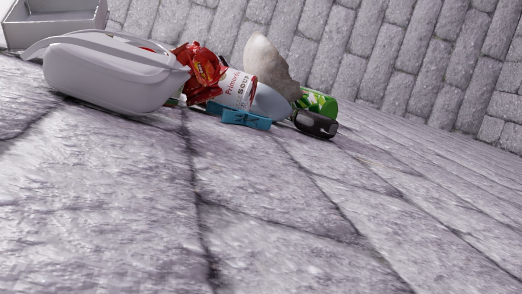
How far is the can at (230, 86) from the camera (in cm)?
103.3
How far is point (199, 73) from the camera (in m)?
0.900
